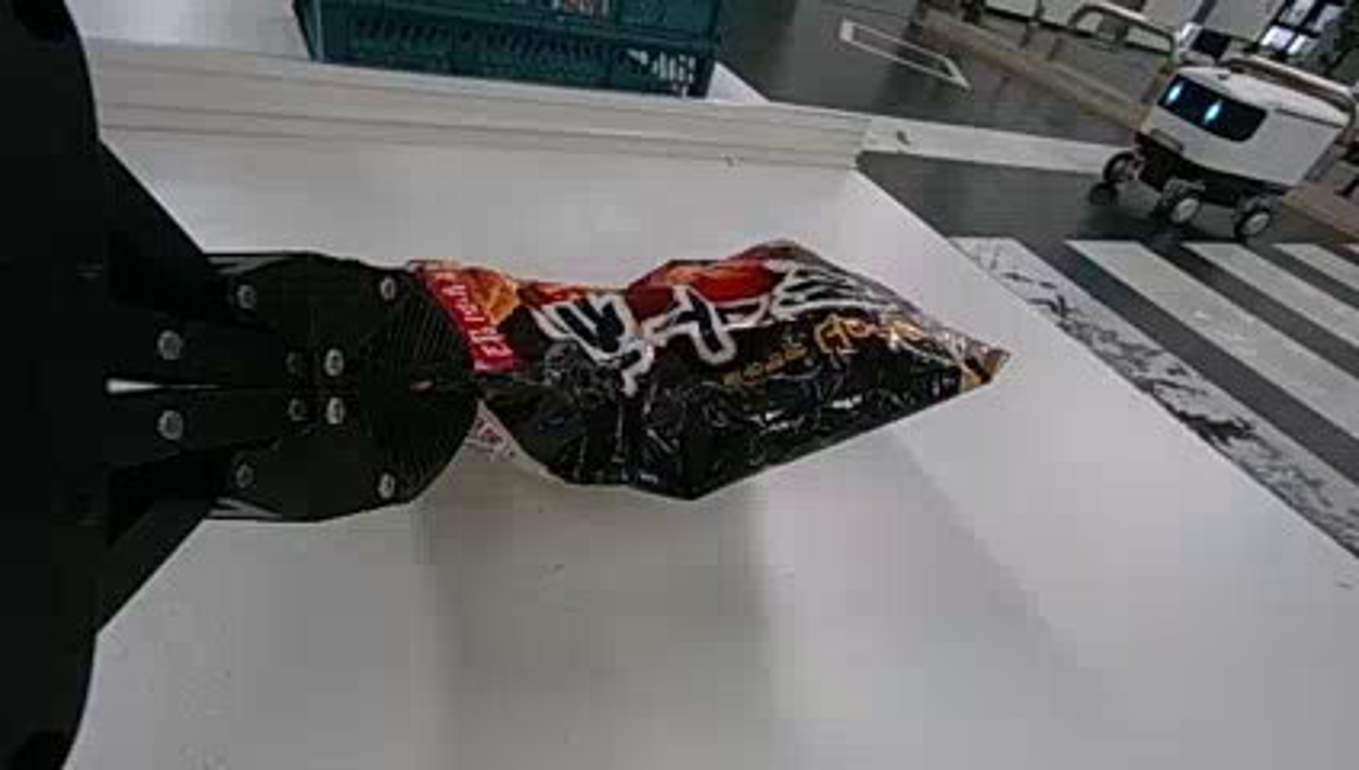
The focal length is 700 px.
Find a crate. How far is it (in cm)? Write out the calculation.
Pixel: (591, 43)
Endpoints: (309, 48), (716, 48)
Span in the image = 716 - 309 = 407 px
Real span ≈ 29.1 cm
Distance from the camera = focal length * real span / span in the image = 700 * 29.1 / 407 = 50.0 cm
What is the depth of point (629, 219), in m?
0.44
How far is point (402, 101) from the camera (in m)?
0.43
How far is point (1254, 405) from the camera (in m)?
2.22
